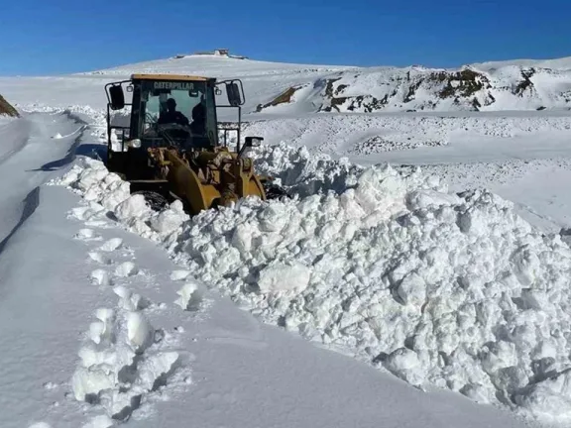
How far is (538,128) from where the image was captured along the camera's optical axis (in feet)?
55.0

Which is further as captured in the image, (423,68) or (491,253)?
(423,68)

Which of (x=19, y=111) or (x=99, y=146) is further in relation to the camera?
(x=19, y=111)

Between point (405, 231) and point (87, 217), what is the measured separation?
156 inches

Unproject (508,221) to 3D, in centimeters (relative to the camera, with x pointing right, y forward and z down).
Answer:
(207, 564, 7)

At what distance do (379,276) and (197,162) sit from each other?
3939 mm

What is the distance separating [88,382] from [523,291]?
3186mm

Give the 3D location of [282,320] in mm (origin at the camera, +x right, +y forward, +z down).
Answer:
(-26, 4749, 825)

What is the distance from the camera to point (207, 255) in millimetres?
5714

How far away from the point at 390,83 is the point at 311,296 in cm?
2471

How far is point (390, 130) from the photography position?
1779 cm

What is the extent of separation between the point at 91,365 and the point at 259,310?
1515 millimetres

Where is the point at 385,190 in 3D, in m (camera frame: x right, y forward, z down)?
(0.97, 5.94, -0.23)

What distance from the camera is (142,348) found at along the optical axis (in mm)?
4229

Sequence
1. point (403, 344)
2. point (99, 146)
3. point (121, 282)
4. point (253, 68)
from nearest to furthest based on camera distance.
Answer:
1. point (403, 344)
2. point (121, 282)
3. point (99, 146)
4. point (253, 68)

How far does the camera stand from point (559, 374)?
3794 millimetres

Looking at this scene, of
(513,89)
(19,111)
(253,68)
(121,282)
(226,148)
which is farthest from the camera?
(253,68)

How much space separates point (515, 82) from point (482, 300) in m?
25.7

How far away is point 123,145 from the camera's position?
371 inches

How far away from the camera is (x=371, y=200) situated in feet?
19.0

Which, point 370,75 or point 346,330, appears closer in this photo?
point 346,330

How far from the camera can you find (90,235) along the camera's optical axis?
21.5 ft

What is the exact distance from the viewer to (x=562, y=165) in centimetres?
1279
